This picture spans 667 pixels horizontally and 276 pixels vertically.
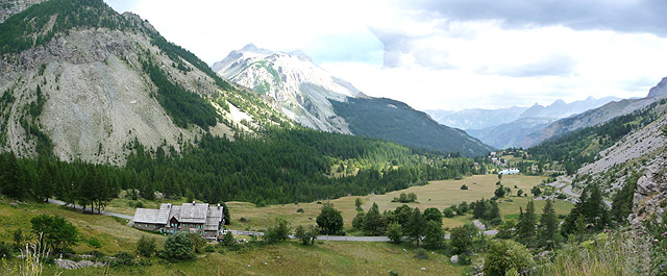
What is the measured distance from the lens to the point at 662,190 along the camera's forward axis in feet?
131

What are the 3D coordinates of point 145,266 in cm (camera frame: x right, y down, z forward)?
(-2764, 1883, 5097)

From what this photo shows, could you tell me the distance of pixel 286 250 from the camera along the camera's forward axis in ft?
233

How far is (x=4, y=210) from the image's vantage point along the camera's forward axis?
194ft

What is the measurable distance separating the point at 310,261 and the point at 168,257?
969 inches

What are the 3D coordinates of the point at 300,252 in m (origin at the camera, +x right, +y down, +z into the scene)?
(-6.72, 23.46, 71.00)

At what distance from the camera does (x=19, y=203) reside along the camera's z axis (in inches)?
2739

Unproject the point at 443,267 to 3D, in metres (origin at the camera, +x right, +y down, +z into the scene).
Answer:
(21.97, 25.82, 69.31)

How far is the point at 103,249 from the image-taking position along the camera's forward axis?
53.4m

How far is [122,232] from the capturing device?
6662cm

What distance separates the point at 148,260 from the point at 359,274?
1343 inches

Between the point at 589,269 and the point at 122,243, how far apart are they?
65512mm

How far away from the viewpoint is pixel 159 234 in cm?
7562

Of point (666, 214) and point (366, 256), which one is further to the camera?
point (366, 256)

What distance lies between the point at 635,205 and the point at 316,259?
5097 cm

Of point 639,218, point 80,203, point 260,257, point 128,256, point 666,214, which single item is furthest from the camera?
point 80,203

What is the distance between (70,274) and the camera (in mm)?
42031

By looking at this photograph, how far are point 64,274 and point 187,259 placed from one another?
17707mm

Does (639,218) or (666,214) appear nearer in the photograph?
(666,214)

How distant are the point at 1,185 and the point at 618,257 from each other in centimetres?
9597

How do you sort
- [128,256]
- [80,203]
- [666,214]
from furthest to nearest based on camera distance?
[80,203] > [128,256] > [666,214]

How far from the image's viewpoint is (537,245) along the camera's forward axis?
68812 mm
